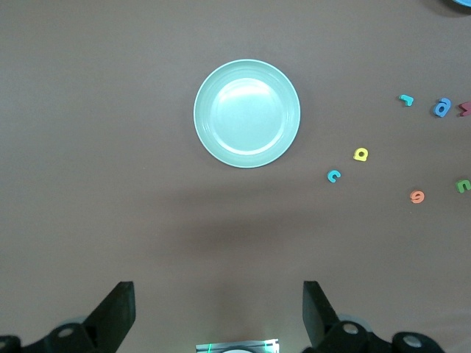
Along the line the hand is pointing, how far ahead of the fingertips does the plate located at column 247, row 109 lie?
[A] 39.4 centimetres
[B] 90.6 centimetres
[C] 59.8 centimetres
A
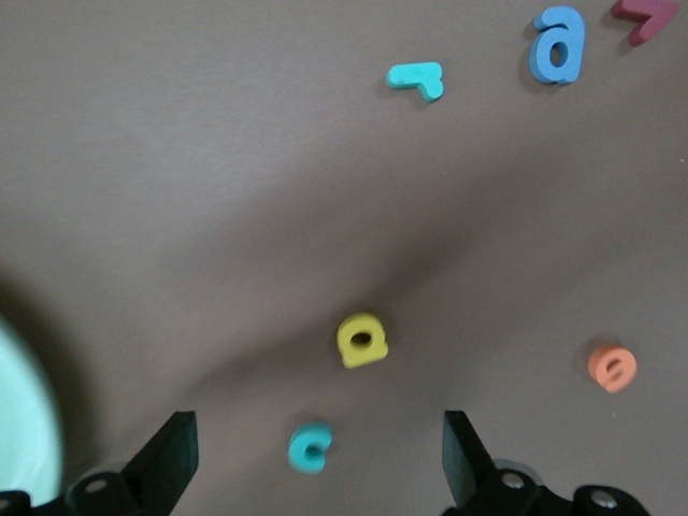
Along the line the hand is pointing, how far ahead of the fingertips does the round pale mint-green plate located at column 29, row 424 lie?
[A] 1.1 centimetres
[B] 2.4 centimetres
B
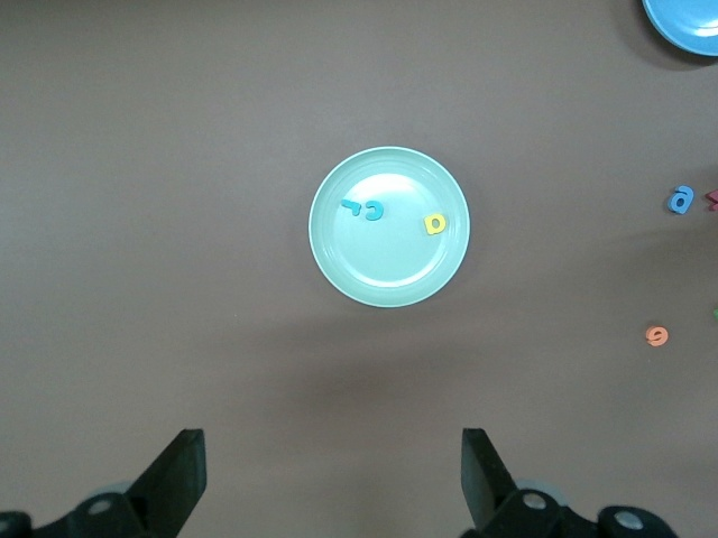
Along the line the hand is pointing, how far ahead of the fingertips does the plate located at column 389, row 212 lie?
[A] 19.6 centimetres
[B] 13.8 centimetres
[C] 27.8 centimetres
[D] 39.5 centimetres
D
